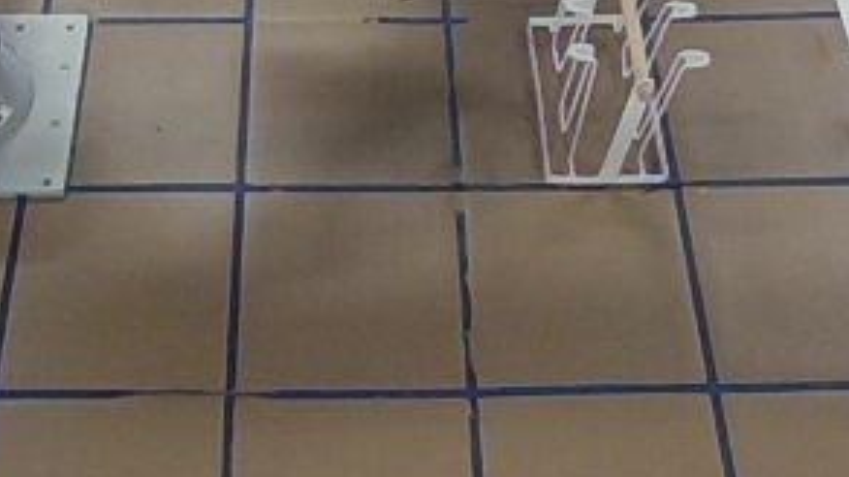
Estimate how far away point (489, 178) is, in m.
1.185
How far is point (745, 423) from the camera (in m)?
1.043
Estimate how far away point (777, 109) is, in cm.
123.0
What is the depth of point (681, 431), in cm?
104.1
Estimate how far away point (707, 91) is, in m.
1.247
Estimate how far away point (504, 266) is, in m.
1.134
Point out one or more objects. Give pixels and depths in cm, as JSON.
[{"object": "white cup drying rack", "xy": [606, 94], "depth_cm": 123.6}]
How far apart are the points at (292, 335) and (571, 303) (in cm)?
29.1
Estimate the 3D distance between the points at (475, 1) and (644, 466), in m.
0.597
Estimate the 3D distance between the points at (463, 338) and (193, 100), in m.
0.425
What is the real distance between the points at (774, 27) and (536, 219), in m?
0.410
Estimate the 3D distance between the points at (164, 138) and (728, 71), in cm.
66.1
